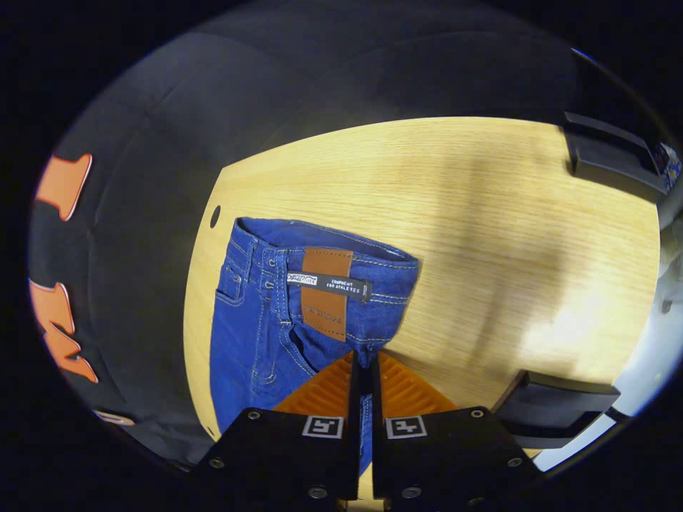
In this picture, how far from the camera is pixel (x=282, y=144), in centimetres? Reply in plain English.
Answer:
The range from the camera to pixel (x=282, y=144) is 59 centimetres.
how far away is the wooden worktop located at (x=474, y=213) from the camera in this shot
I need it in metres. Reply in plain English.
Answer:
Measured from the camera, the wooden worktop located at (x=474, y=213) is 0.13 metres away.
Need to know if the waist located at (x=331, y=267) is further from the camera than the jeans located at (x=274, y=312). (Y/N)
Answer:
N
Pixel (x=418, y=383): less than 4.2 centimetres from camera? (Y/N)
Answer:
N
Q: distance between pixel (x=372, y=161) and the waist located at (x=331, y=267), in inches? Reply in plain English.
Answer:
The real-world distance between pixel (x=372, y=161) and the waist located at (x=331, y=267) is approximately 5 inches.
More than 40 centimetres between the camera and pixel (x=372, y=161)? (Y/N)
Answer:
N
